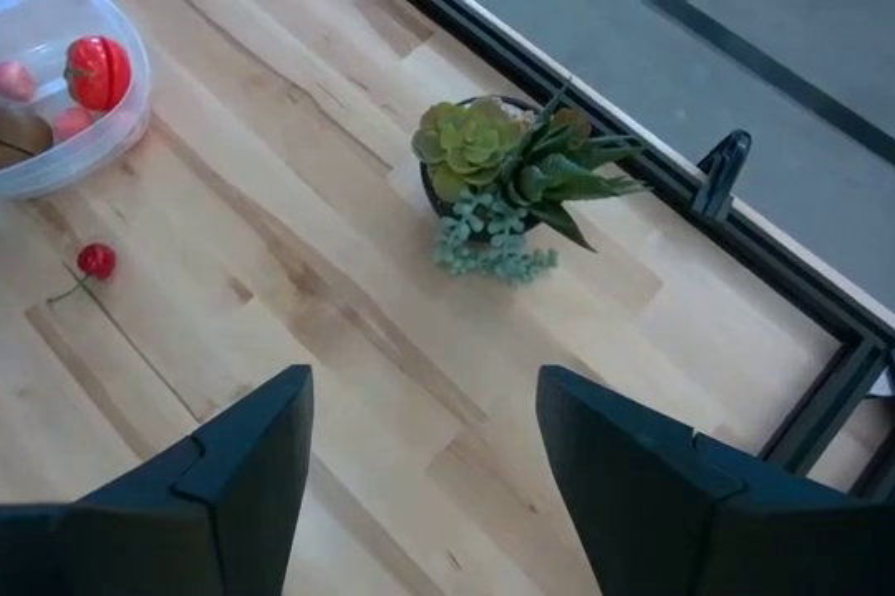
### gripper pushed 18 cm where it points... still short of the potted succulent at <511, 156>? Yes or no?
Yes.

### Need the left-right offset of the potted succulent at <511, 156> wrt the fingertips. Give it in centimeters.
I'd say 6.4 cm to the right.

